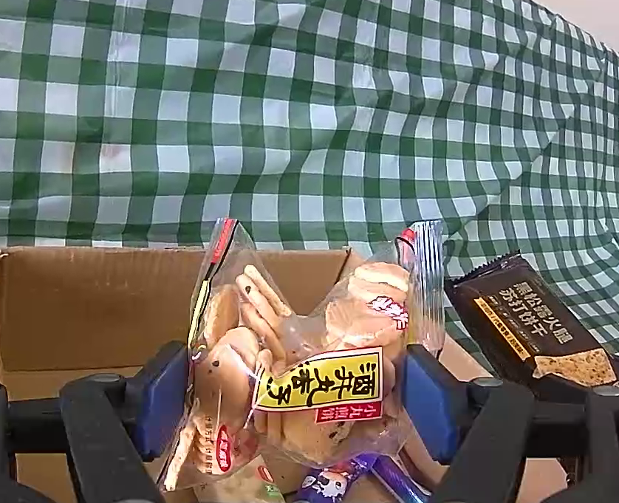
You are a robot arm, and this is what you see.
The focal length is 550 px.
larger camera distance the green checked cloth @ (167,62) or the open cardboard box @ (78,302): The green checked cloth
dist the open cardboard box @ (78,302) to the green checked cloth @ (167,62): 30 cm
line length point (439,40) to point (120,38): 45 cm
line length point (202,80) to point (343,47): 19 cm
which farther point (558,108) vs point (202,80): Point (558,108)
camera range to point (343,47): 64 cm
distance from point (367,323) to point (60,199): 43 cm
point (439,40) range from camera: 73 cm
